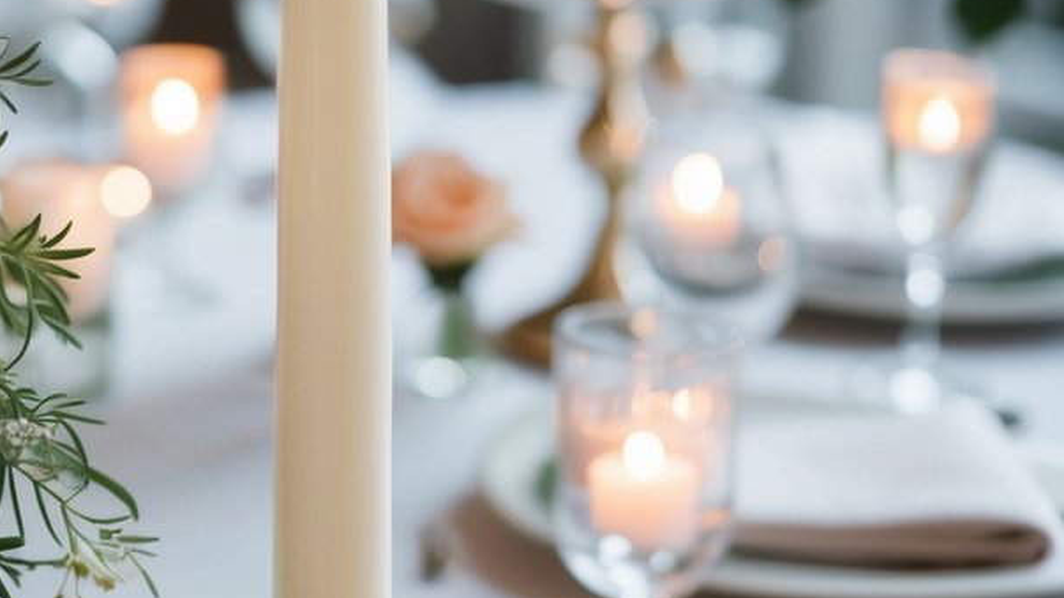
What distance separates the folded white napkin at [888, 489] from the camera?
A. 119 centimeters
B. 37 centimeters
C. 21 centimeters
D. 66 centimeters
A. 119 centimeters
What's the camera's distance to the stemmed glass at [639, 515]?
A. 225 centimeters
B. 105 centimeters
B. 105 centimeters
